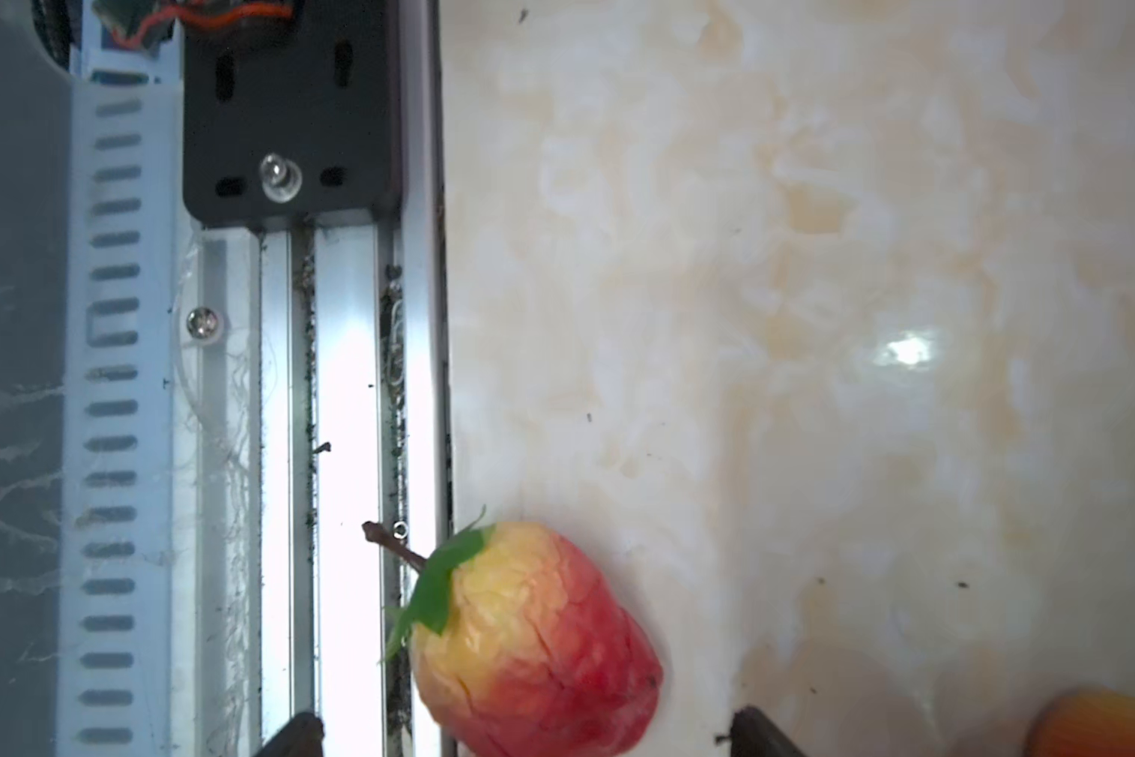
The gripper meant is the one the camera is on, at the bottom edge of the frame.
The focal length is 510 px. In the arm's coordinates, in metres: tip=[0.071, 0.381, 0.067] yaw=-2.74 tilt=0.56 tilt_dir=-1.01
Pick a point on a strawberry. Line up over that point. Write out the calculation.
Strawberry: pixel (531, 647)
Where the gripper would land: (524, 702)
Offset right in the picture ≈ 0.002 m
Offset up in the picture ≈ 0.011 m
Picture right, in the arm's axes = (cos(yaw), sin(yaw)) = (cos(-2.74), sin(-2.74)) = (-0.920, -0.391)
Picture up, in the arm's axes = (-sin(yaw), cos(yaw)) = (0.391, -0.920)
Move = offset right · picture right + offset up · picture up = 0.002 · (-0.920, -0.391) + 0.011 · (0.391, -0.920) = (0.002, -0.011) m
Target = tip + move = (0.071, 0.381) + (0.002, -0.011) = (0.073, 0.370) m
Distance to move = √(0.002² + (-0.011)²) = 0.011 m
Lined up already (within 0.02 m)? 0.011 < 0.02, so yes
